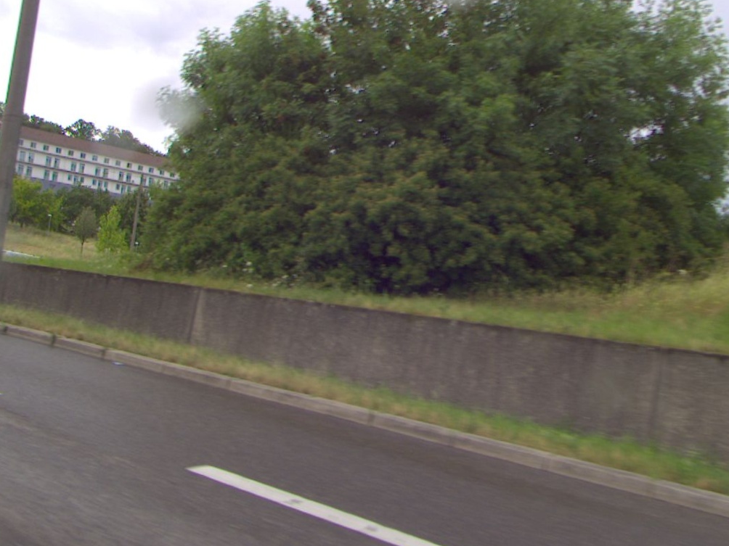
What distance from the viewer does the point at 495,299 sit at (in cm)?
1284

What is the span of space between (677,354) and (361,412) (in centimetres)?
372

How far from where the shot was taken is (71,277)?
14.3 meters

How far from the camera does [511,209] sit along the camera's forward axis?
1309cm

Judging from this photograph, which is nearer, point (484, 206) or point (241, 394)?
point (241, 394)

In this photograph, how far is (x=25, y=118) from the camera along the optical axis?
16.8m

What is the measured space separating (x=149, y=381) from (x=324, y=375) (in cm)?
249

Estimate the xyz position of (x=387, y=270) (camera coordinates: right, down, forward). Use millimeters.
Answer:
(407, -40, 12870)

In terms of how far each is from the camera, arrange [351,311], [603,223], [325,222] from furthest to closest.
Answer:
[603,223]
[325,222]
[351,311]

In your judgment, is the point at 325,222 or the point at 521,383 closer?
the point at 521,383

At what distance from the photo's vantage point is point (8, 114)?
644 inches

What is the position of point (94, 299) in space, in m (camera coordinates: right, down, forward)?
(-5.16, 0.49, 13.77)

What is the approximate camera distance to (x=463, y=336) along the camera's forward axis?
31.3ft

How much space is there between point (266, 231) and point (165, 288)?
2150 mm

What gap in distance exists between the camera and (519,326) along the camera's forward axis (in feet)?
31.6

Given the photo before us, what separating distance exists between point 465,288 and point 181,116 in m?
8.23

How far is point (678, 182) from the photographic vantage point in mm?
15396

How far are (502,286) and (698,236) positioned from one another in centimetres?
587

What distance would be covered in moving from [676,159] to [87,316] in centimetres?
1255

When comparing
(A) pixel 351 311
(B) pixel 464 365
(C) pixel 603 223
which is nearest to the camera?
(B) pixel 464 365

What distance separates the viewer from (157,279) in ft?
44.7

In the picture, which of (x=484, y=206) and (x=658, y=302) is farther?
(x=484, y=206)

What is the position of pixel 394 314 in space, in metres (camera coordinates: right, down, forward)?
(0.44, 0.58, 10.25)
